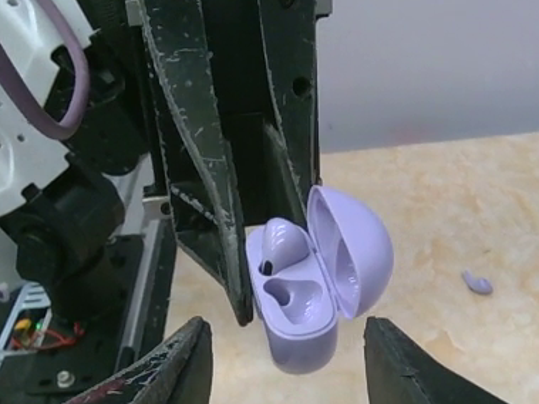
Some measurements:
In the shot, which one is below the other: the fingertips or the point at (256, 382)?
the point at (256, 382)

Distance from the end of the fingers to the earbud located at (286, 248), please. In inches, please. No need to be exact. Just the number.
1

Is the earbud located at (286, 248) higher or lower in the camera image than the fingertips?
higher

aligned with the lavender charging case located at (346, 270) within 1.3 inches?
yes

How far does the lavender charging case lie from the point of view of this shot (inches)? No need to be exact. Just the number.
6

